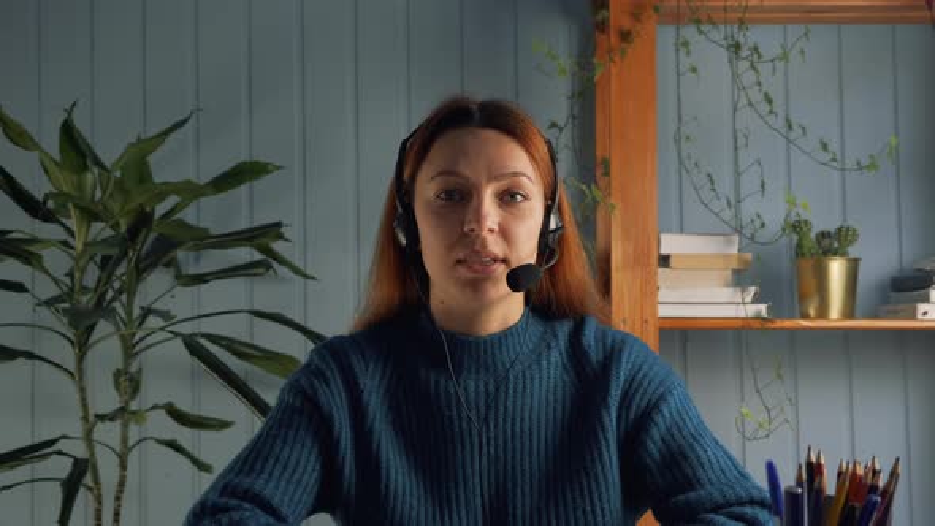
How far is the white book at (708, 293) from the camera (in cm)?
232.8
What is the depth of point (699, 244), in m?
2.355
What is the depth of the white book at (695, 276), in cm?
234.6
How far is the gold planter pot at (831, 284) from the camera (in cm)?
235.7
